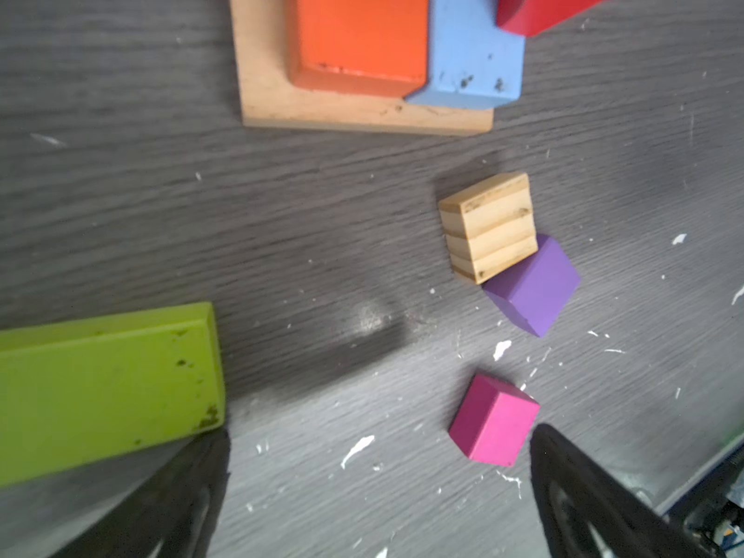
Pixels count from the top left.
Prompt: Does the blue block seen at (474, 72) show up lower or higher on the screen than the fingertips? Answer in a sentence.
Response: In the image, the blue block seen at (474, 72) appears higher than the fingertips.

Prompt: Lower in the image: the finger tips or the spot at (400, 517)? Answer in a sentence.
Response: The spot at (400, 517) is lower in the image.

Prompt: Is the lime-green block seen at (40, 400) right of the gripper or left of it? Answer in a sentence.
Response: In the photo, the lime-green block seen at (40, 400) is found to the left of the gripper.

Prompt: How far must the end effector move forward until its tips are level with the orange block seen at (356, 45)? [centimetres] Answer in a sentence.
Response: The along-axis distance from the fingertips to the orange block seen at (356, 45) works out to 1.6 cm.

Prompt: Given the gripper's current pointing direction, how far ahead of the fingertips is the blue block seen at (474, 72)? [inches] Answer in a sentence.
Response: The blue block seen at (474, 72) lies ahead of the gripper tips, along the gripper axis, by 1.1 in.

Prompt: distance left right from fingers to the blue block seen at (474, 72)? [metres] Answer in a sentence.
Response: Laterally, the blue block seen at (474, 72) lies away from the gripper tips by 0.026 m to the right.

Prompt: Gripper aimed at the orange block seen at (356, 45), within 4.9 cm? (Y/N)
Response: N

